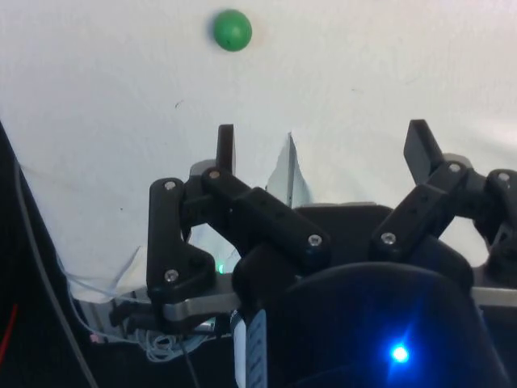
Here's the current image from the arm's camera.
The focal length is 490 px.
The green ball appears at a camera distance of 534 mm.
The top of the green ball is 40 mm above the table.
